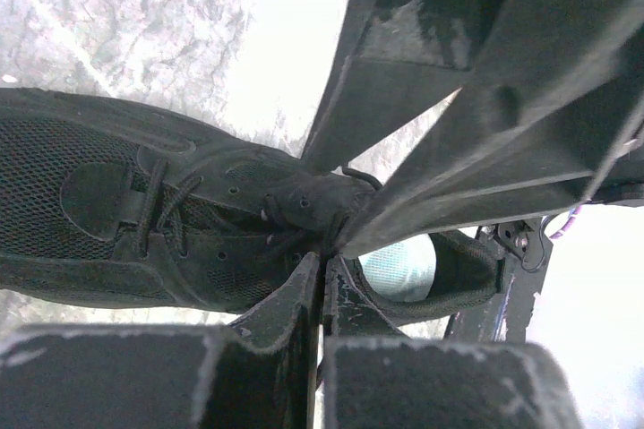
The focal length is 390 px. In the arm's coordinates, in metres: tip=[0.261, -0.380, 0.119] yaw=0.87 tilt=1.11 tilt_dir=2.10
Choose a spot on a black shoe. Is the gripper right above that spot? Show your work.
Black shoe: pixel (135, 210)
Going straight down, the gripper lands at: (232, 260)
Gap right in the picture ≈ -0.063 m
Gap up in the picture ≈ 0.019 m
Picture right, in the arm's axes = (cos(yaw), sin(yaw)) = (cos(0.87), sin(0.87)) = (0.645, 0.764)
Picture up, in the arm's axes = (-sin(yaw), cos(yaw)) = (-0.764, 0.645)
Move = gap right × picture right + gap up × picture up = -0.063 × (0.645, 0.764) + 0.019 × (-0.764, 0.645) = (-0.055, -0.036) m
Target = tip + move = (0.261, -0.380) + (-0.055, -0.036) = (0.206, -0.416) m
Length of the move = √((-0.055)² + (-0.036)²) = 0.066 m
Lined up (within 0.02 m)? 0.066 ≥ 0.02, so no
